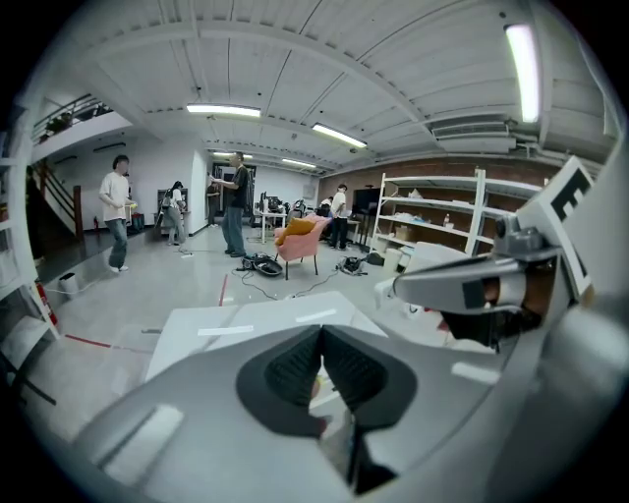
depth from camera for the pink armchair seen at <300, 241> 190.9 centimeters, roughly.
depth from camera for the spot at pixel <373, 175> 401.4 centimeters, roughly.
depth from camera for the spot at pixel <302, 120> 256.4 centimeters, roughly.
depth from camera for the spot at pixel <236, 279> 176.1 centimeters, roughly.
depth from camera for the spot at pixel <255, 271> 204.8 centimeters, roughly.
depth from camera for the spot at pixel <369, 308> 152.8 centimeters, roughly.
